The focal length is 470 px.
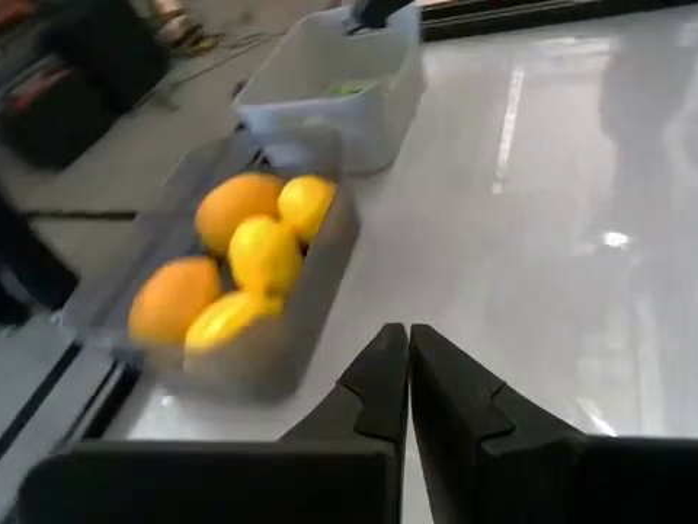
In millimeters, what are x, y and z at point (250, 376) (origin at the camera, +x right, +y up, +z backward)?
(-54, -64, -264)

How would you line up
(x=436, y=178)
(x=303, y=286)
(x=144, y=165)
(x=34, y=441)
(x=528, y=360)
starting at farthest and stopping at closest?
(x=144, y=165), (x=34, y=441), (x=436, y=178), (x=303, y=286), (x=528, y=360)

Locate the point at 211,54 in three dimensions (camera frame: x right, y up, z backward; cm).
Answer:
(-96.7, 146.4, -336.3)

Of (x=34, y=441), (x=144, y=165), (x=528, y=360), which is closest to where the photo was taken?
(x=528, y=360)

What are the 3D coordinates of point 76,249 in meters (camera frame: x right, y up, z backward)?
(-1.242, 0.056, -2.188)

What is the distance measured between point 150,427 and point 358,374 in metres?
0.288

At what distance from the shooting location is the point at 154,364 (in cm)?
29.5

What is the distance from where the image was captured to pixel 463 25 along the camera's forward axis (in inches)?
21.60

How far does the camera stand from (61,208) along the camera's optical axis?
8.226 feet

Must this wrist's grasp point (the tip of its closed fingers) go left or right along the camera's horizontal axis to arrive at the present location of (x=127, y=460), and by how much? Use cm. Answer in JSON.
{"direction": "left", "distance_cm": 3.1}

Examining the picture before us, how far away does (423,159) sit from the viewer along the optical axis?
1.376 ft

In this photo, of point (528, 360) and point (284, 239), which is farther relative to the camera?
point (284, 239)

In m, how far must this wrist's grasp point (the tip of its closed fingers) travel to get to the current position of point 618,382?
0.187

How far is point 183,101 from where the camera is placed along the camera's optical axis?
9.666 feet

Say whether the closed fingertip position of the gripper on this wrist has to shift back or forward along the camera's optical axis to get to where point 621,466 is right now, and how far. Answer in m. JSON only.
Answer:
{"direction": "back", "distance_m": 0.075}

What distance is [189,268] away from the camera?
33.1 cm

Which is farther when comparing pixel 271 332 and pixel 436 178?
pixel 436 178

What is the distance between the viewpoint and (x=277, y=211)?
373 millimetres

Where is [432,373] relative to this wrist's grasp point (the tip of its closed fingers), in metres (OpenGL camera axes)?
(0.000, 0.001, 0.030)

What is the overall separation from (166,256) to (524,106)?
1.103 feet

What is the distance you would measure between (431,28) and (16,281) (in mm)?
1876

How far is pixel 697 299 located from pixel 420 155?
0.801 feet

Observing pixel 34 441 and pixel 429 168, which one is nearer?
pixel 429 168

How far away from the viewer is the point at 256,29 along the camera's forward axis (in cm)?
328.0

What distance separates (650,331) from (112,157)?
297.3cm

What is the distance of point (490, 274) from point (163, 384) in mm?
237

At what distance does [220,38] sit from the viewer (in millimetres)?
3419
